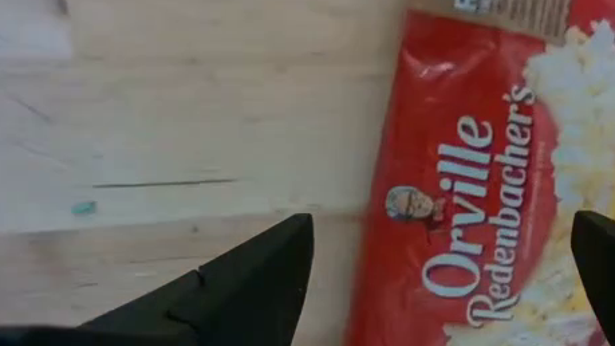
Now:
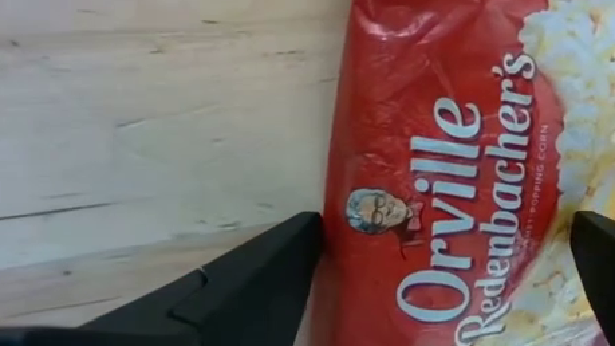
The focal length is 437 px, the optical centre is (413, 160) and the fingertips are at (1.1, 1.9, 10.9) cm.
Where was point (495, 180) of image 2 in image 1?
[501, 182]
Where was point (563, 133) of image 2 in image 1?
[557, 148]
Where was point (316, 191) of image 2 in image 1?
[367, 185]
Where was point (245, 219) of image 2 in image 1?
[324, 201]
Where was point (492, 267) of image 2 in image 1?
[499, 254]
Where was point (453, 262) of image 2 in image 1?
[468, 248]
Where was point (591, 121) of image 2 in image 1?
[580, 141]
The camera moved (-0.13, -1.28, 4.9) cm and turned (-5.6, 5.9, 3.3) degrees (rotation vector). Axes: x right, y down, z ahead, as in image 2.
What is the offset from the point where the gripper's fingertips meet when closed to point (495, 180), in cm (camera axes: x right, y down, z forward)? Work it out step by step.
Same point in image 1: (501, 182)
Lens distortion: small
Corrected for the turn = (501, 182) rotated by (5.6, -5.9, -3.3) degrees = (455, 135)
Disparity in y = 135 - 180 = -45 px
Pixels from centre = 135 - 160 = -25 px
Depth = (focal length * move down - pixels from centre * move ahead) / disparity = (437 * (-1.28) - (-25) * 4.9) / (-45) = (-559.36 - (-122.5)) / (-45) = -436.86 / (-45) = 9.7 cm
Right of the camera = (x - centre x) * depth / focal length = (495 - 413) * 9.7 / 437 = 1.8 cm
Down from the camera = (y - centre y) * depth / focal length = (180 - 160) * 9.7 / 437 = 0.4 cm
Offset = (right, down, depth) - fingertips = (1.8, 0.4, 9.7) - (1.1, 1.9, 10.9) = (0.7, -1.5, -1.2) cm
Between the fingers? maybe
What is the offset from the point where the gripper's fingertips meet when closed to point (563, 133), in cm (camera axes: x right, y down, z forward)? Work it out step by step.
Same point in image 1: (557, 148)
Lens distortion: small
Corrected for the turn = (557, 148) rotated by (5.6, -5.9, -3.3) degrees = (507, 99)
Disparity in x = 507 - 563 = -56 px
Pixels from centre = 507 - 413 = 94 px
Depth = (focal length * move right - pixels from centre * move ahead) / disparity = (437 * (-0.13) - 94 * 4.9) / (-56) = (-56.81 - 460.6) / (-56) = -517.41 / (-56) = 9.2 cm
Right of the camera = (x - centre x) * depth / focal length = (563 - 413) * 9.2 / 437 = 3.2 cm
Down from the camera = (y - centre y) * depth / focal length = (133 - 160) * 9.2 / 437 = -0.6 cm
Offset = (right, down, depth) - fingertips = (3.2, -0.6, 9.2) - (1.1, 1.9, 10.9) = (2.1, -2.5, -1.7) cm
Between the fingers? no
